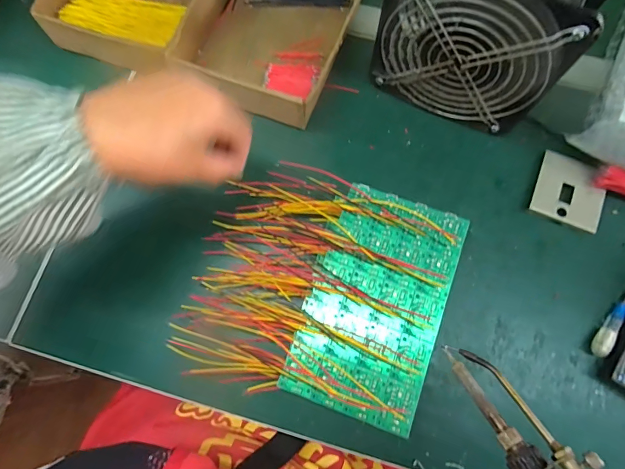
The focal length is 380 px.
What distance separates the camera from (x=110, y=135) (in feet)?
0.687

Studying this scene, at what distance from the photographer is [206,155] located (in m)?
0.259

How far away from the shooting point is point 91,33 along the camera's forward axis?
0.380m

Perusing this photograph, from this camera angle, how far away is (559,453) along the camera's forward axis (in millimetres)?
194

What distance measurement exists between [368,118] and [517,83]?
0.447 ft

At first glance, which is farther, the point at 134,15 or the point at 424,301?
the point at 134,15

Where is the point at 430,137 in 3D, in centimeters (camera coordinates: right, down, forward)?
(12.0, -9.8, 38.5)

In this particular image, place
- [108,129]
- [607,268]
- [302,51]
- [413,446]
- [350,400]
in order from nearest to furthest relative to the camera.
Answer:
[108,129]
[350,400]
[413,446]
[607,268]
[302,51]

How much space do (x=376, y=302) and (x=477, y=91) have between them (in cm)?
20.6

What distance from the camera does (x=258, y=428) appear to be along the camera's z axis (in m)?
0.356

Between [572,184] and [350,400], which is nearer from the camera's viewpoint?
[350,400]

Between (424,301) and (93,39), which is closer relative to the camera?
(424,301)

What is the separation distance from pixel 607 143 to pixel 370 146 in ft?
0.672

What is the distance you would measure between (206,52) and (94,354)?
0.317m

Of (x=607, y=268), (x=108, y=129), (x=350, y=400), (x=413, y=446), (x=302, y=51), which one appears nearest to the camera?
(x=108, y=129)

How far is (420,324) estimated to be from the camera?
0.972 feet

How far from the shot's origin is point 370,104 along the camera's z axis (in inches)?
15.52

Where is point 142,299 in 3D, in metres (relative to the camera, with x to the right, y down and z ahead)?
(-0.157, 0.060, 0.355)

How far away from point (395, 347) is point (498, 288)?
0.125m

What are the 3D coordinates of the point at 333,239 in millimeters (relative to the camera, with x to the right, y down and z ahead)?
(18, 4, 315)

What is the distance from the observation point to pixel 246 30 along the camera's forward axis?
418mm

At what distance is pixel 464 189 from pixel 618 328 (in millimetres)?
177

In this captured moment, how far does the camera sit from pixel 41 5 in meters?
0.383
